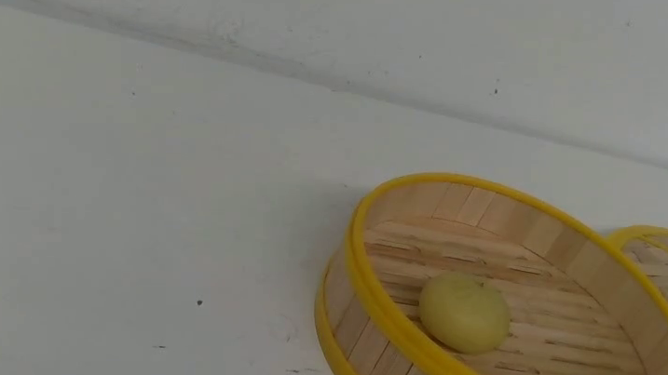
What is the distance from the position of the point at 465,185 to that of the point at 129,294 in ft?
0.855

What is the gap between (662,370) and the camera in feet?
1.758

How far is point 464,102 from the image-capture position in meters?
0.841

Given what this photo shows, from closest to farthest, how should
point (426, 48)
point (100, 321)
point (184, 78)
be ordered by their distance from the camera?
1. point (100, 321)
2. point (184, 78)
3. point (426, 48)

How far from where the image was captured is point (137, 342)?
1.476 feet

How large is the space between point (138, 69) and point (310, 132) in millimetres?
153

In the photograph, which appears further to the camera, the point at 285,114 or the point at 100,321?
the point at 285,114

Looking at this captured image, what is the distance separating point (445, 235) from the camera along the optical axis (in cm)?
60.2

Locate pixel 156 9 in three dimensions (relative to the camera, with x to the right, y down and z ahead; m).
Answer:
(-0.152, -0.153, 0.720)

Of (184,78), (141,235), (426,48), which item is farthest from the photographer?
(426,48)

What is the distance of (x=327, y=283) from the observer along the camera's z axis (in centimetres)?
51.3

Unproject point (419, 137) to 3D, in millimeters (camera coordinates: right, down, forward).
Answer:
(77, -46, 779)

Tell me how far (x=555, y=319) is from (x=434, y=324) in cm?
11.0

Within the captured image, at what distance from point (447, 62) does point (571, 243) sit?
0.257 m

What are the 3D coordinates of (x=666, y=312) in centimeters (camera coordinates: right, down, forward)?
(21.1, 8.0, 55.7)

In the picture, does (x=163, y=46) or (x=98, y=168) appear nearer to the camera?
(x=98, y=168)

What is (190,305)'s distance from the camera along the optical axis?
49.0 centimetres

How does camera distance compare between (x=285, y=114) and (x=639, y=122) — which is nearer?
(x=285, y=114)

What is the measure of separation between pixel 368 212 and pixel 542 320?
13.3cm

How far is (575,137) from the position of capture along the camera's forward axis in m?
0.893

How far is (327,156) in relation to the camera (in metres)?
0.689

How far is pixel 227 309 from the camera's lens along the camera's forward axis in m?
0.499

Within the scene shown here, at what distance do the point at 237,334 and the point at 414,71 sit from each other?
15.72 inches
